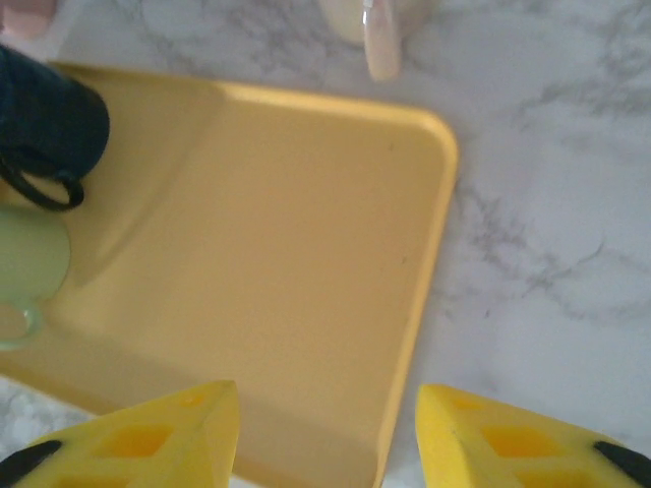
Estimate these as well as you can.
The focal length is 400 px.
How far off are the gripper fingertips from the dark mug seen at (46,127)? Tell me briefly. It measures 0.303 m.
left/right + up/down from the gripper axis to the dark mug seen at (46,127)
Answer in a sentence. It's 0.203 m to the left and 0.031 m up in the gripper's frame.
